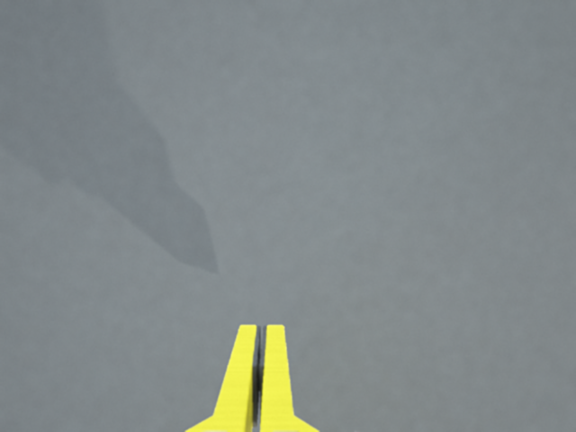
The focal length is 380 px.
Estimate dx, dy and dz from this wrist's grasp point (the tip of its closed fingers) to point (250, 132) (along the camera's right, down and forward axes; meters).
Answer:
(-0.009, -0.086, 0.058)

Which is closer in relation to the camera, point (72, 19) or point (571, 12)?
point (571, 12)

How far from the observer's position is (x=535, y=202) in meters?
0.143

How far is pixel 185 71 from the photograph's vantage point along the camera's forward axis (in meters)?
0.204

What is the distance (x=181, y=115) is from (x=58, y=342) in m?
0.132

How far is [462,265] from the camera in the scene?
14.6cm

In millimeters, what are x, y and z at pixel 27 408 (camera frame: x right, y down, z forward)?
(-130, 96, 190)

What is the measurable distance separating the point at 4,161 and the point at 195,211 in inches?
5.45

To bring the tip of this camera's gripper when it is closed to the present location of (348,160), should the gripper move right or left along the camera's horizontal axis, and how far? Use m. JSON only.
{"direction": "right", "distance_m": 0.035}

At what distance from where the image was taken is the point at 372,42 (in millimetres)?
176

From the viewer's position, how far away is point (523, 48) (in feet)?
0.511

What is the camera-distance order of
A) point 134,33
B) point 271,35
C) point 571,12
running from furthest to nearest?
point 134,33 → point 271,35 → point 571,12

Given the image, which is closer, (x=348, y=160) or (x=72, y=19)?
(x=348, y=160)

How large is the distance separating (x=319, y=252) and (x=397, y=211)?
0.121 feet

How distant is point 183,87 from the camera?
0.664 ft

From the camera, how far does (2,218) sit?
22.2 cm

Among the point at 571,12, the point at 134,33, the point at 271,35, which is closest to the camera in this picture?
the point at 571,12

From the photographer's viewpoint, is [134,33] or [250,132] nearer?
[250,132]

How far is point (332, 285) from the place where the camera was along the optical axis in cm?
15.9

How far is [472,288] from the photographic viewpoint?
144 millimetres

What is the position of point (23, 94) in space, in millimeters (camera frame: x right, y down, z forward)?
(-165, -76, 238)

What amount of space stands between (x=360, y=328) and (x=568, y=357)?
7.1 centimetres

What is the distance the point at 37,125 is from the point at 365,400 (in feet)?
0.768

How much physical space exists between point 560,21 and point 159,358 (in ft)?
0.732

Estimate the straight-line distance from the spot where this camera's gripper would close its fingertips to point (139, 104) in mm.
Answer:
153

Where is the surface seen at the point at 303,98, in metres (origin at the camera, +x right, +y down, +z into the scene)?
(0.007, -0.056, 0.180)
